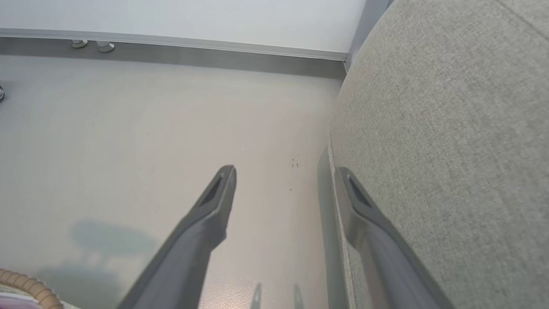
Give the depth of the spot at pixel 509,138 relative to the camera. Report lengths in centimetres. Answer in JSON. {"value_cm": 11.3}
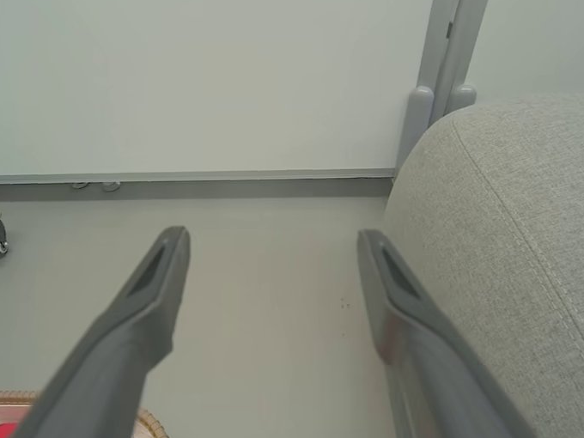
Give the depth of the spot at pixel 34,343 relative to the camera. Report lengths in centimetres. Answer in JSON. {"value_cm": 61.5}
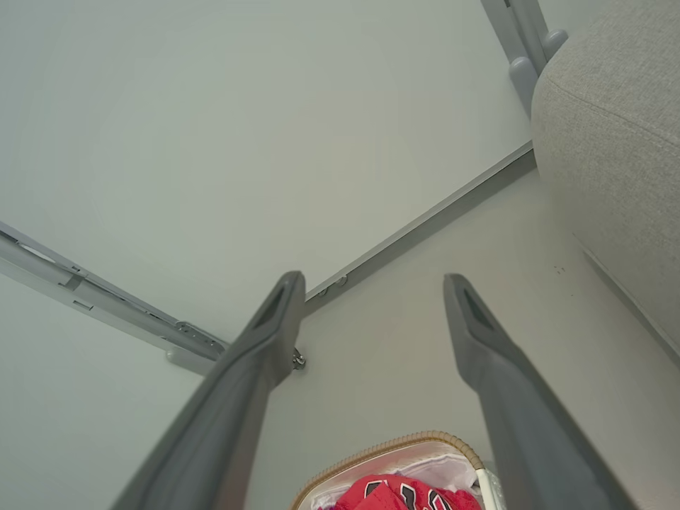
Give the depth of the spot at pixel 528,112 relative to the camera. Report lengths in centimetres. Answer in JSON. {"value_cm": 68.1}
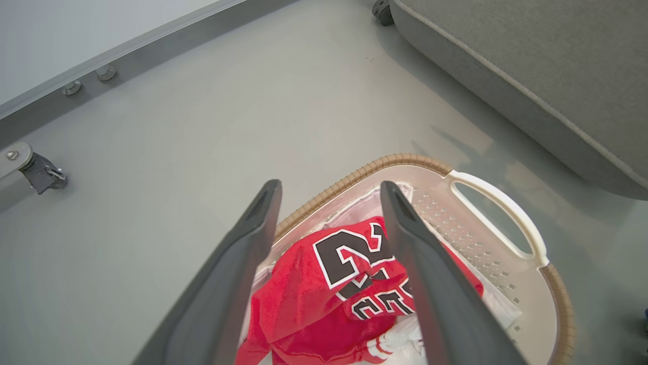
Give the depth of the spot at pixel 252,69 relative to the camera. Report lengths in centimetres. Answer in JSON. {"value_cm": 53.5}
